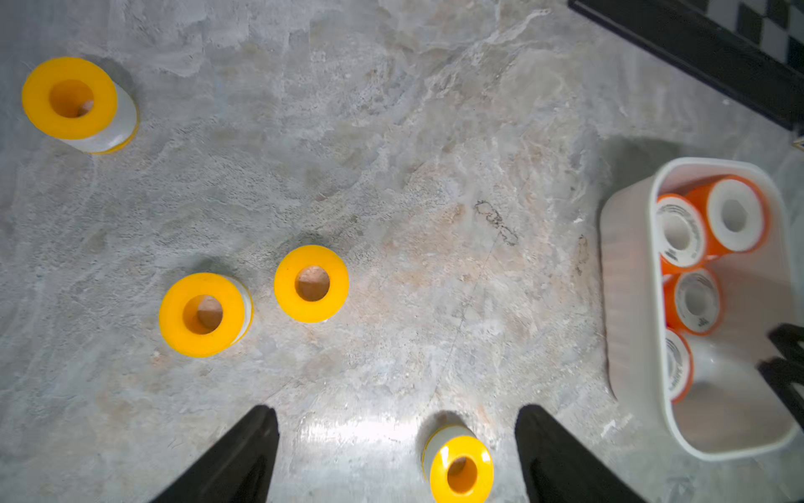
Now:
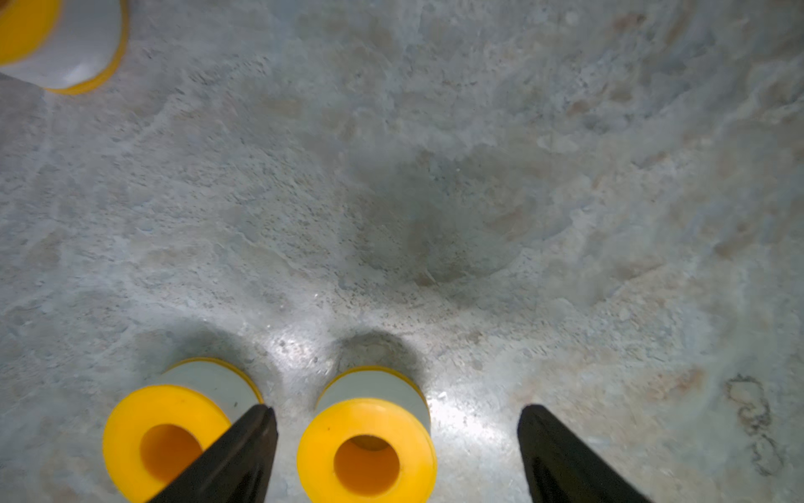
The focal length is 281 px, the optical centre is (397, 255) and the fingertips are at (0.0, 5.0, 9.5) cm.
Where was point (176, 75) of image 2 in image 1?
[168, 132]
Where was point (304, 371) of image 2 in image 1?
[269, 265]
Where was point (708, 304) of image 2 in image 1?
[451, 174]
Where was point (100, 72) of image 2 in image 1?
[127, 138]
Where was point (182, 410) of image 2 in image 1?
[206, 284]
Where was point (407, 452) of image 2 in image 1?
[331, 270]
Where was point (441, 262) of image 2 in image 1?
[326, 186]
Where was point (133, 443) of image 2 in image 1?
[178, 314]
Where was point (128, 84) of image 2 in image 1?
[141, 142]
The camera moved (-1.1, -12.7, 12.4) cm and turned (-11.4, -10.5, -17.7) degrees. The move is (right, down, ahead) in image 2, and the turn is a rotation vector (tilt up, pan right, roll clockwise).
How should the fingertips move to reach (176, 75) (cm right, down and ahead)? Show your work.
Same point in image 1: (168, 132)
Lens distortion: small
With the camera's turn undone = (168, 132) rotated by (11.4, 10.5, 17.7) degrees = (274, 18)
Shift in x = 274 - 176 = 98 px
Pixels from centre = 274 - 397 = -123 px
Depth = (focal length · move right - pixels from centre · move ahead) / shift = (281 · (-1.1) - (-123) · 12.4) / 98 = (-309.1 - (-1525.2)) / 98 = 1216.1 / 98 = 12.4 cm
Right of the camera ≈ -9.8 cm
Down from the camera ≈ -7.5 cm
From the fingertips = (right, down, depth) - fingertips = (-9.8, -7.5, 12.4) - (0.0, 5.0, 9.5) = (-9.8, -12.5, 2.9) cm
Would the fingertips close on that exact spot? no
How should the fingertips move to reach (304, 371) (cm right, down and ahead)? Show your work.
Same point in image 1: (269, 265)
Lens distortion: small
With the camera's turn undone = (269, 265) rotated by (11.4, 10.5, 17.7) degrees = (335, 180)
Shift in y = 180 - 371 = -191 px
Pixels from centre = 180 - 255 = -75 px
Depth = (focal length · move down - pixels from centre · move ahead) / shift = (281 · (-12.7) - (-75) · 12.4) / (-191) = (-3568.7 - (-930)) / (-191) = -2638.7 / (-191) = 13.8 cm
Right of the camera ≈ -4.6 cm
Down from the camera ≈ 5.3 cm
From the fingertips = (right, down, depth) - fingertips = (-4.6, 5.3, 13.8) - (0.0, 5.0, 9.5) = (-4.6, 0.3, 4.3) cm
Would the fingertips close on that exact spot? no
